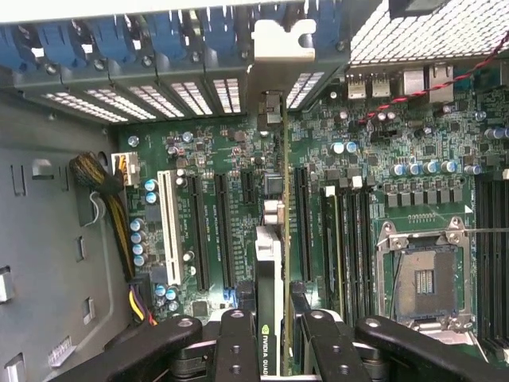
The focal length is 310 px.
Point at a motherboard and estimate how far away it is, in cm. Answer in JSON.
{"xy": [386, 189], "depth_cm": 24.5}
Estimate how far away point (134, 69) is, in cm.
13.1
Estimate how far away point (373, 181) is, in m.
0.225
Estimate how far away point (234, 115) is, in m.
0.239
